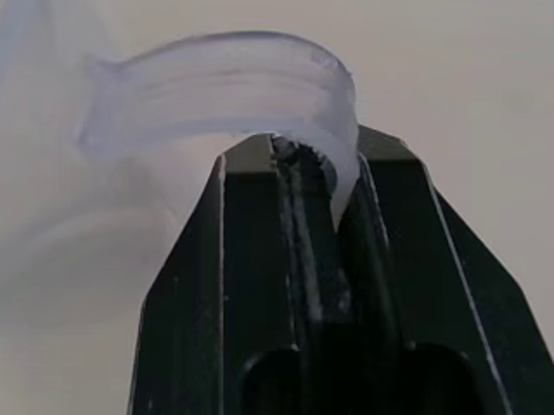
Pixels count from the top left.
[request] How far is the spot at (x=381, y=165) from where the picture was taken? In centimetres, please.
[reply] approx. 7.2 centimetres
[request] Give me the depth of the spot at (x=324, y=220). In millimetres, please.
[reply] approx. 69 millimetres
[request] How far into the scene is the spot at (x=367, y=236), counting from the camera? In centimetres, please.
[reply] approx. 6.6 centimetres
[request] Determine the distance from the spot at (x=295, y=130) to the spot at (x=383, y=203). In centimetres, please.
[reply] approx. 1.3 centimetres
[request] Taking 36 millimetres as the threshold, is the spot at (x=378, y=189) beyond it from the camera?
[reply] yes
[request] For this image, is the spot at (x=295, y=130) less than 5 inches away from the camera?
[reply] yes
